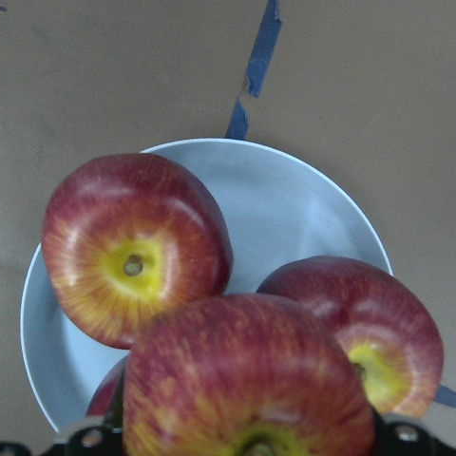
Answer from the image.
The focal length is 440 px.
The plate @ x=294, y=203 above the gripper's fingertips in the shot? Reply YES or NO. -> YES
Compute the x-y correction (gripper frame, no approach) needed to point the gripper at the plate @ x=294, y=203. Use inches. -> right: 1.3 inches, up: 2.5 inches
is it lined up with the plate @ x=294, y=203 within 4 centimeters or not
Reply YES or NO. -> NO
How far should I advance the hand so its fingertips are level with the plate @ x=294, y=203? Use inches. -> 2.5 inches
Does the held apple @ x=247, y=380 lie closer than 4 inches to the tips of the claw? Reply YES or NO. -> YES
